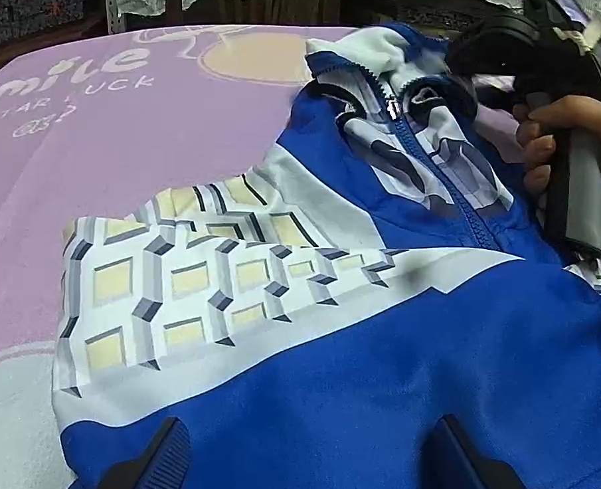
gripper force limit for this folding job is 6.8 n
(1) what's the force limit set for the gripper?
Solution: 6.8 n
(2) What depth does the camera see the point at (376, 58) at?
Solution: Roughly 11.7 inches
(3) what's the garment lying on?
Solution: a light purple printed cloth
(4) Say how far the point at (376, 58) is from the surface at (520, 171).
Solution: Roughly 5.6 inches
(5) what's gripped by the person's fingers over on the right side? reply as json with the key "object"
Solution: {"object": "black and grey handheld device"}
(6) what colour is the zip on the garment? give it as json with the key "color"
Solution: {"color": "blue"}
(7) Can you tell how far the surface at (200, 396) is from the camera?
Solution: Roughly 4.7 inches
